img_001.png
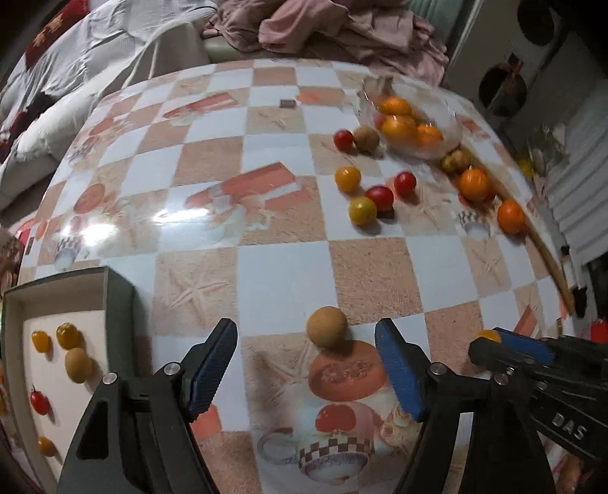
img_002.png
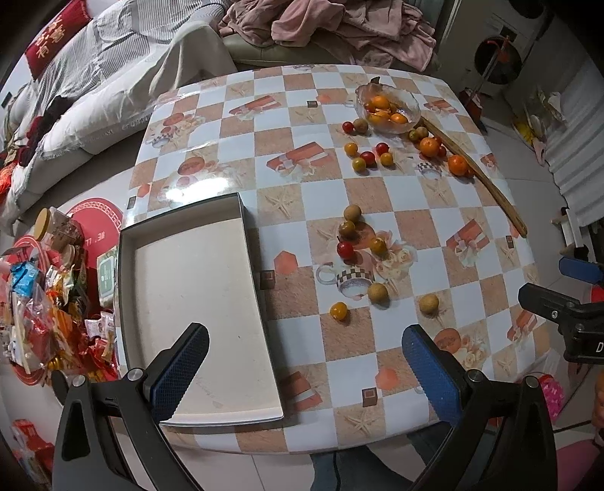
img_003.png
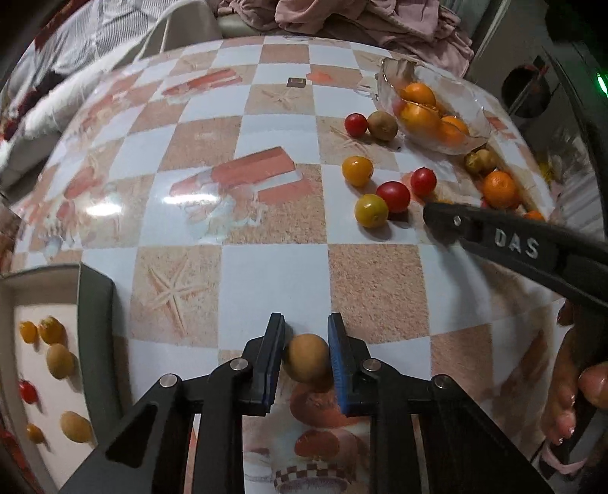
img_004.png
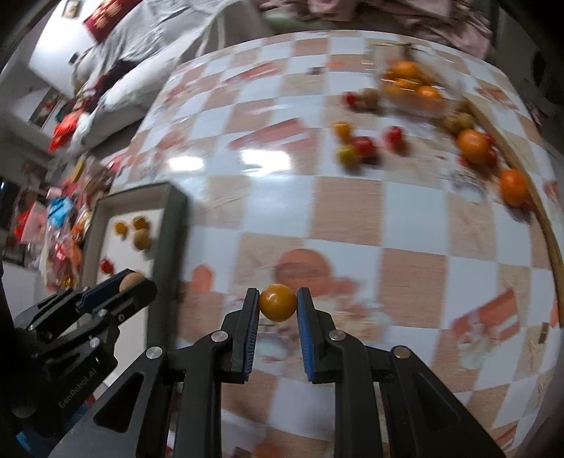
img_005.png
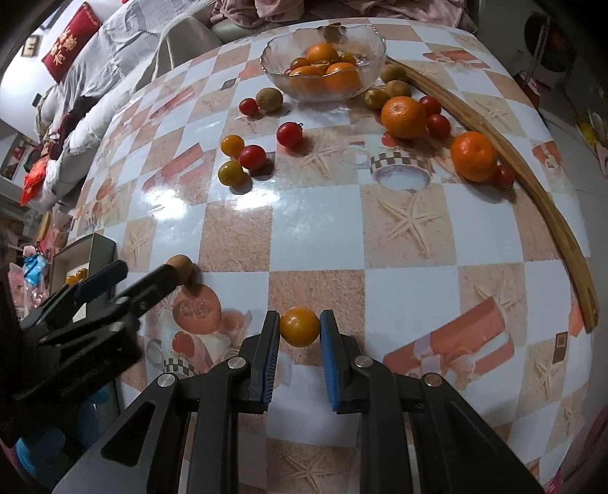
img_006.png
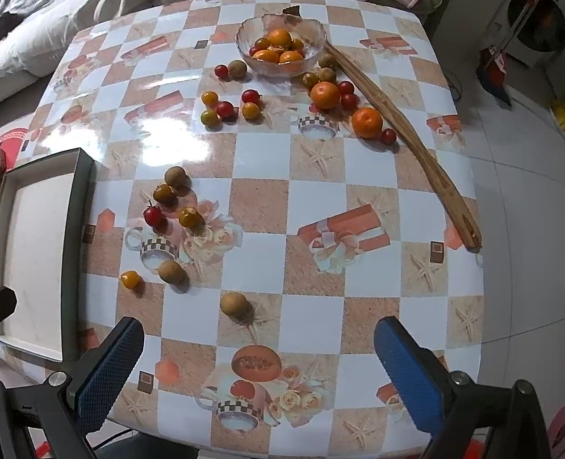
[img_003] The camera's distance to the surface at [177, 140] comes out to 6 inches.
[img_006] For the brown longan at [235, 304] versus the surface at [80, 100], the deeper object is the surface at [80, 100].
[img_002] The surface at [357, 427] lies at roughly 9 inches from the camera.
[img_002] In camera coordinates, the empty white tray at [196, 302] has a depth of 11 inches.
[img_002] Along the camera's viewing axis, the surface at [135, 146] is 41 inches out.
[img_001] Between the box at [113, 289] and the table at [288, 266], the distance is 5 inches.
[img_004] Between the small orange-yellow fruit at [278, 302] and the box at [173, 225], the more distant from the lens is the box.
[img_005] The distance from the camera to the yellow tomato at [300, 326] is 4 inches.
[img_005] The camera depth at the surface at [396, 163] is 6 inches.
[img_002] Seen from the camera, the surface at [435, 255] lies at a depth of 12 inches.
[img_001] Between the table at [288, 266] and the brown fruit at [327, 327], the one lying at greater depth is the table.
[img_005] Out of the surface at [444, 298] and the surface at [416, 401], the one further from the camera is the surface at [444, 298].
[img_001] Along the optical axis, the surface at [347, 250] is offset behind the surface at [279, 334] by 1 inch.
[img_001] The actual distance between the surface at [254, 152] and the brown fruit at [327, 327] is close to 7 inches.
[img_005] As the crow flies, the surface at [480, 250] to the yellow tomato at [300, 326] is 5 inches.
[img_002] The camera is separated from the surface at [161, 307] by 11 inches.
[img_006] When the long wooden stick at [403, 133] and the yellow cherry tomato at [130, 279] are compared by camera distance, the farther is the long wooden stick.
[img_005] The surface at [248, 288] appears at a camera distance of 7 inches.
